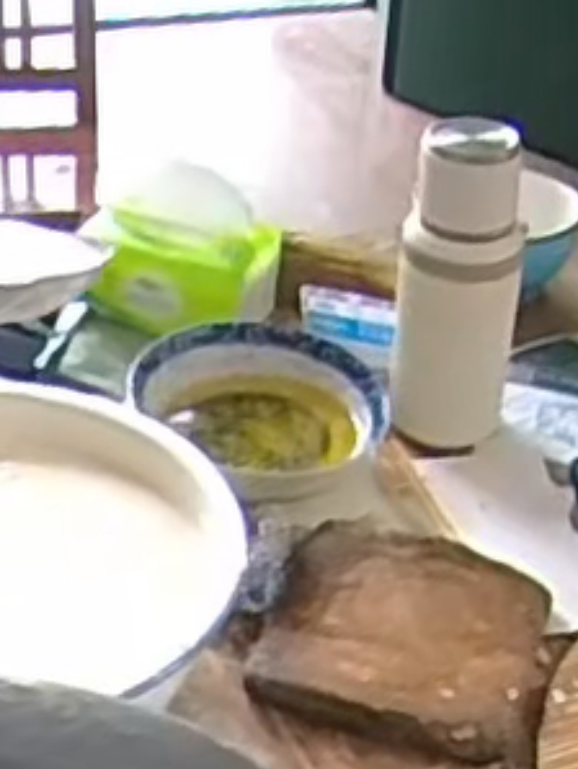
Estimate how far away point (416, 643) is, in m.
0.89
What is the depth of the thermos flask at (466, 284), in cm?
105.9
